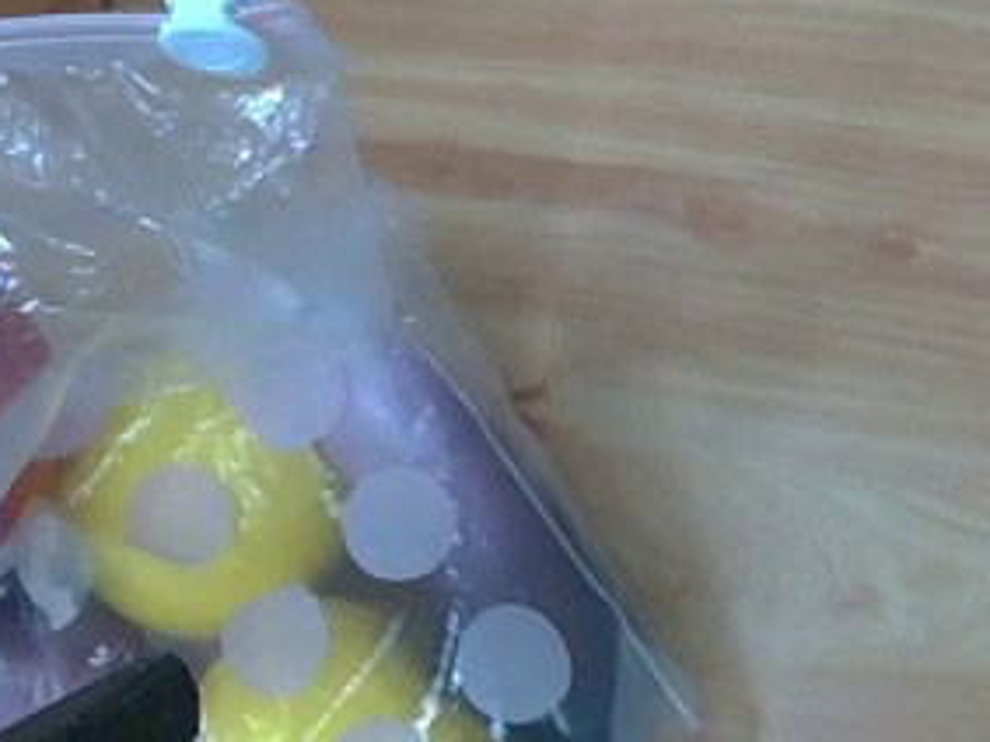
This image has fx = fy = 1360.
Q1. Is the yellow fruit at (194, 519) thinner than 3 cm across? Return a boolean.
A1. False

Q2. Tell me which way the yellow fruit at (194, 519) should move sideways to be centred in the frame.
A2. Right

